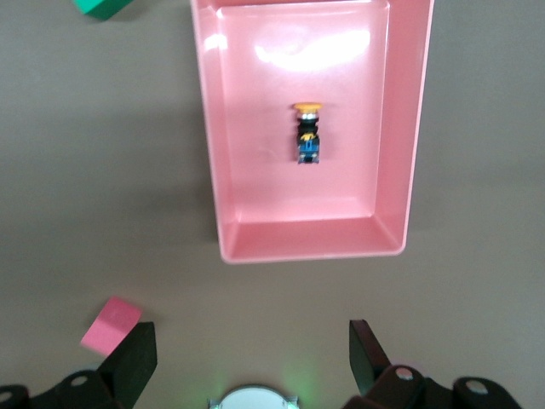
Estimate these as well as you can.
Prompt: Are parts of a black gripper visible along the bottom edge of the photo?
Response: Yes, black gripper parts are visible at the bottom left and bottom right.

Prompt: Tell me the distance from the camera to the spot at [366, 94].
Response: 450 millimetres

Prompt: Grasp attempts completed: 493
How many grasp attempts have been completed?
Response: 493 grasp attempts

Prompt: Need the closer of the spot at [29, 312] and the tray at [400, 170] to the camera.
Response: The tray at [400, 170]

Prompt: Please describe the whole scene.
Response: A glossy pink tray rests on a plain grey surface, with a small toy figure with yellow hair and blue legs lying inside it. A pink block lies on the surface at the lower left, and part of a green object appears at the upper left. Black gripper parts and a pale, rounded object are visible along the bottom edge.

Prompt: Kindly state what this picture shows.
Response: The picture shows a small toy figure in a pink tray on a grey surface, with a pink block and a partly visible green object nearby, seen from above a black gripper.

